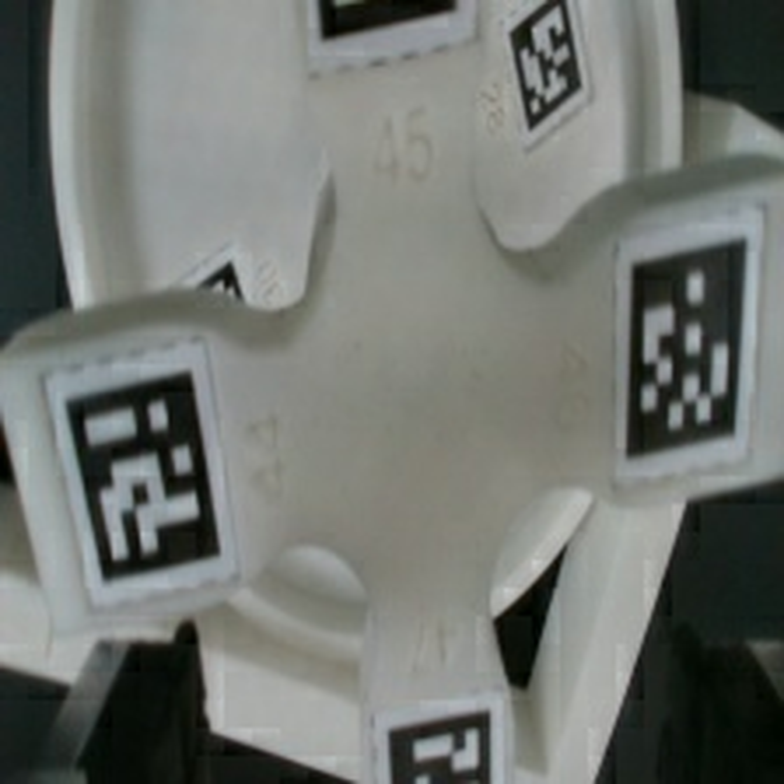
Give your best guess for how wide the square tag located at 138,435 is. Side to side, the width of the square tag located at 138,435 is about 1.0 inches.
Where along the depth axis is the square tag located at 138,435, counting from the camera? The square tag located at 138,435 sits 3.5 inches from the camera.
